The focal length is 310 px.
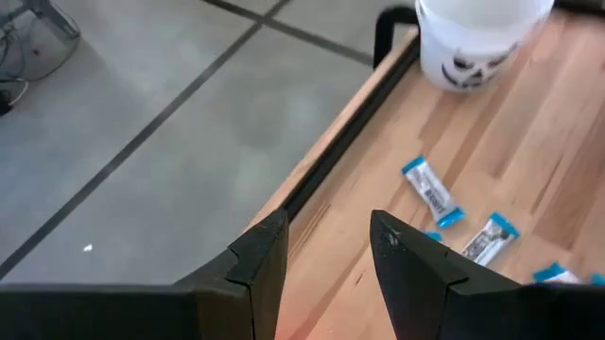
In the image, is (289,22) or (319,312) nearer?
(319,312)

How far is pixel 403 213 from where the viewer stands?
1.230 ft

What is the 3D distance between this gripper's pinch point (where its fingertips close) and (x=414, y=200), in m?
0.30

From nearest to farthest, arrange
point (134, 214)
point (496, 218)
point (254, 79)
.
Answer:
point (496, 218)
point (134, 214)
point (254, 79)

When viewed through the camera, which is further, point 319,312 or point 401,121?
point 401,121

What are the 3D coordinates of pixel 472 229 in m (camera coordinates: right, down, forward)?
(0.194, 0.067, 0.352)

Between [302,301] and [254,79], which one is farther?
[254,79]

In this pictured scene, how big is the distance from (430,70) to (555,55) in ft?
0.62

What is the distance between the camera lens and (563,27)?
1.532 feet

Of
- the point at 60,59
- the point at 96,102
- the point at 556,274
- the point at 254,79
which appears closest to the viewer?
the point at 556,274

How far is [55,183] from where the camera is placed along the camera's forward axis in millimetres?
1651

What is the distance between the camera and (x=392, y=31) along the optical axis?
20.55 inches

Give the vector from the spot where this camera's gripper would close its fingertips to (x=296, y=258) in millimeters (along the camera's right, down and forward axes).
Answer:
(-20, 85, 262)

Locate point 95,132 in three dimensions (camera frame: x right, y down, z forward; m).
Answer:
(-1.233, -0.234, 1.784)

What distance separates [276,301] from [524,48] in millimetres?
557

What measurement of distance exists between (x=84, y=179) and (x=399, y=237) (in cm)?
196.3

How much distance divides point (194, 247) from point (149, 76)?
1.23m

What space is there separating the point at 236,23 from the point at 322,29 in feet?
1.99

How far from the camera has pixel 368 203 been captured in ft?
1.27

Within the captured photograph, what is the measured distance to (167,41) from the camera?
6.835ft

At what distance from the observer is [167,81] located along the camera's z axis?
188.6 centimetres

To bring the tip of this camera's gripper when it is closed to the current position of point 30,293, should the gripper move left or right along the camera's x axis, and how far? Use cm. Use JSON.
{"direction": "left", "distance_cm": 4.1}

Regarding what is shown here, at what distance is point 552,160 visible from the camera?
37.4 cm

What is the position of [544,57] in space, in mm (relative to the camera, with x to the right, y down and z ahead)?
(355, -171, 448)

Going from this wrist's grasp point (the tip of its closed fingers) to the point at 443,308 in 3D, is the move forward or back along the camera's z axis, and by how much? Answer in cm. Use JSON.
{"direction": "back", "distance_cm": 4.9}

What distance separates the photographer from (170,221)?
4.655ft

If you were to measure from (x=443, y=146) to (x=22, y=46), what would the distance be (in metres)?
3.22
